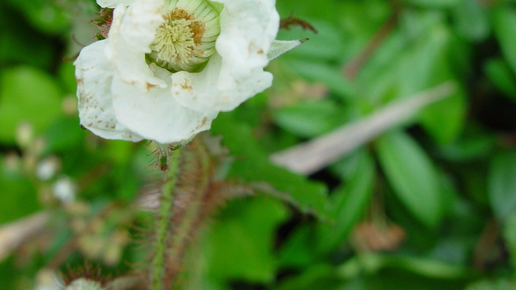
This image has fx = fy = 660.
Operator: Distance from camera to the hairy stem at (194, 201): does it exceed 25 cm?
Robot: No
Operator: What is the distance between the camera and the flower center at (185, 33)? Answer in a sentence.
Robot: The distance between the camera and the flower center at (185, 33) comes out to 10.3 cm.
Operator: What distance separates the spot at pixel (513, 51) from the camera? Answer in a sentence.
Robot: The z-distance from the camera to the spot at pixel (513, 51) is 22.0 cm.
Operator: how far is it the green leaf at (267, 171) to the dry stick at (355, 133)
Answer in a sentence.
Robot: The green leaf at (267, 171) and the dry stick at (355, 133) sit about 9.0 cm from each other.
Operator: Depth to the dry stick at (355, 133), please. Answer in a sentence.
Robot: The range from the camera to the dry stick at (355, 133) is 21.9 cm.
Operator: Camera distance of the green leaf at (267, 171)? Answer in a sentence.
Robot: By my estimate, the green leaf at (267, 171) is 13.7 cm from the camera.
